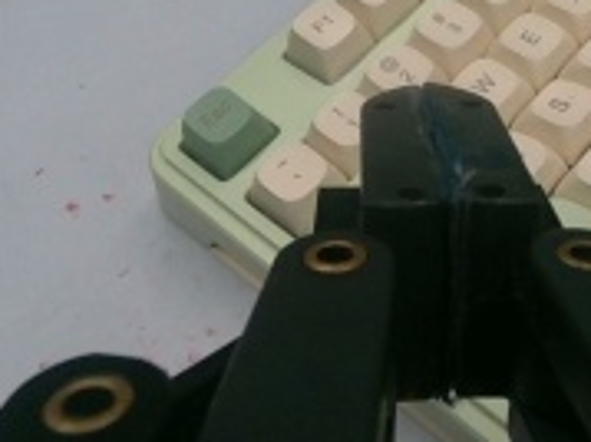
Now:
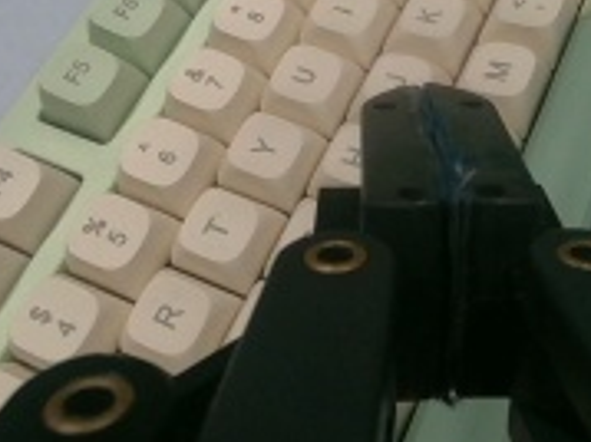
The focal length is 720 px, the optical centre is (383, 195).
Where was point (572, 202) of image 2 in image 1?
out of view
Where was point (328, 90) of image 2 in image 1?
out of view
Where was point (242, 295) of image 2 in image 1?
out of view
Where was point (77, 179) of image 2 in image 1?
out of view
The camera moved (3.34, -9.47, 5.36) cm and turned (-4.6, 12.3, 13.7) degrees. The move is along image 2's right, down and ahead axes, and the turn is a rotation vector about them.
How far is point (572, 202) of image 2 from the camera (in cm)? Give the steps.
Match in image 1: out of view, so can't triangulate
Depth by eye: about 13.2 cm
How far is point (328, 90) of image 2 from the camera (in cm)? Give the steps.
Match in image 1: out of view, so can't triangulate
Depth by eye: about 15.0 cm
